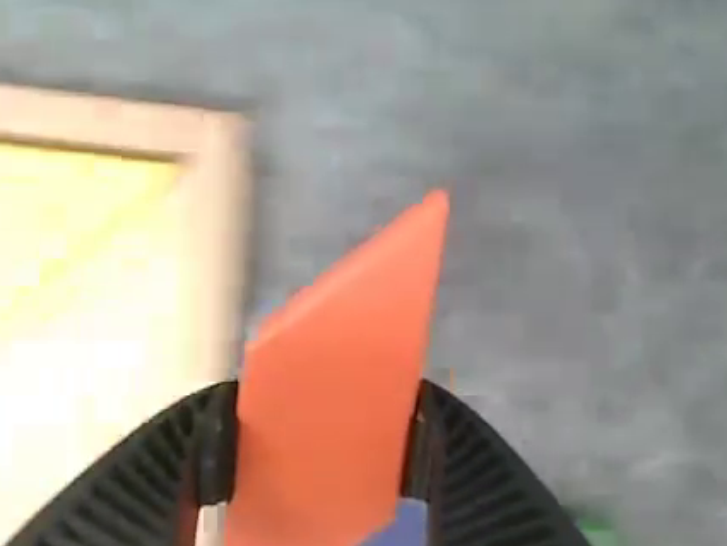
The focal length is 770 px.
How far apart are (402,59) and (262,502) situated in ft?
0.318

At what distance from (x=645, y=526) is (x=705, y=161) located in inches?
3.41

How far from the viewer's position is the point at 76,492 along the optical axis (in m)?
0.092

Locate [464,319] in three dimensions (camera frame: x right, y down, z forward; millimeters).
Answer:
(23, 10, 178)

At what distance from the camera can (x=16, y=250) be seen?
6.30 inches

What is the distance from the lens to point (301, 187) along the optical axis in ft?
0.555

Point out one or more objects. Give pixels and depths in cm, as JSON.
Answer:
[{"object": "square wooden tray", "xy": [214, 218], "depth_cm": 16.1}]

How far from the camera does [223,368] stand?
0.167 metres

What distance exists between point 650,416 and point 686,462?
0.015m

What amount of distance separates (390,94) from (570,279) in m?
0.058

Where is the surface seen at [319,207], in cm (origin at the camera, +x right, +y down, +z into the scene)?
(-1.0, -1.4, 17.0)

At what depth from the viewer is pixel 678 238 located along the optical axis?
18.0 cm

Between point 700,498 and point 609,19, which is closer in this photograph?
point 609,19

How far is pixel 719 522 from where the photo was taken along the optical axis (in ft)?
0.636

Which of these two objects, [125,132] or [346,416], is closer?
[346,416]

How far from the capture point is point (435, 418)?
0.375 feet

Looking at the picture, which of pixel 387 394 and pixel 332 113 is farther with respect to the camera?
pixel 332 113

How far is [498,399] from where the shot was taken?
18.3 centimetres
